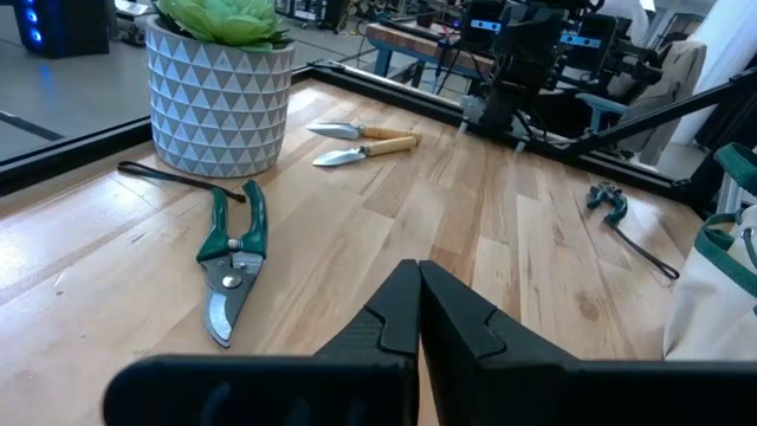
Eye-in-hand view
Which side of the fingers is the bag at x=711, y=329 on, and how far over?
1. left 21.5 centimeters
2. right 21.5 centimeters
2.
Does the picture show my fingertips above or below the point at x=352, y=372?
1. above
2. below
1.
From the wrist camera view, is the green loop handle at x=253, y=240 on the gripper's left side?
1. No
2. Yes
2.
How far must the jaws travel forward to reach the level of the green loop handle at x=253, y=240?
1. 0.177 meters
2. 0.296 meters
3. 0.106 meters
1.
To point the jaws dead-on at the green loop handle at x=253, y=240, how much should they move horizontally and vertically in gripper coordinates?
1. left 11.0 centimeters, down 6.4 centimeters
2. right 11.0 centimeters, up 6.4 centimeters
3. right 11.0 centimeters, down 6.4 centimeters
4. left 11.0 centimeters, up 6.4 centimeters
1.
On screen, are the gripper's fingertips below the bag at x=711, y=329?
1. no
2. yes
1.
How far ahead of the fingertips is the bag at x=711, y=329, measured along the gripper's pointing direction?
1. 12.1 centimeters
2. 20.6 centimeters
1.
